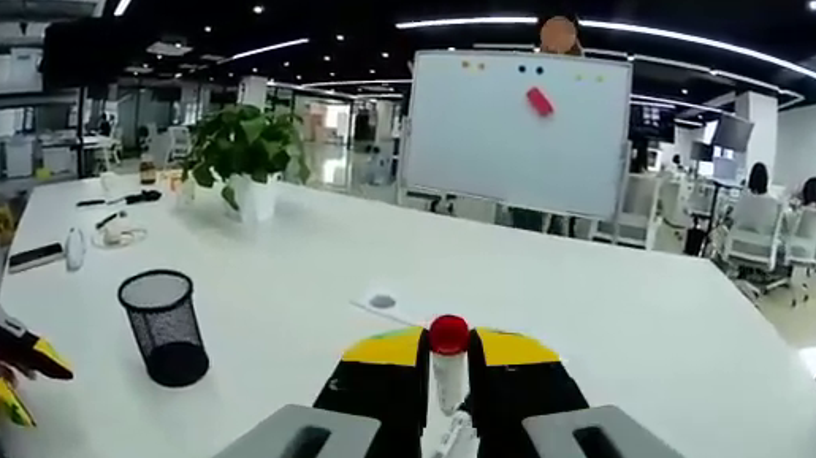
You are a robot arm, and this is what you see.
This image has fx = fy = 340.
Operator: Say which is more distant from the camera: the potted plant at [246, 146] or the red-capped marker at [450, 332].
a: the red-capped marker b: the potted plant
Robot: b
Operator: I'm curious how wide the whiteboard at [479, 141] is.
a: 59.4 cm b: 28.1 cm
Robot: a
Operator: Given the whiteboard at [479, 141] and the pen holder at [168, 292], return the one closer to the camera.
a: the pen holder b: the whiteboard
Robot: a
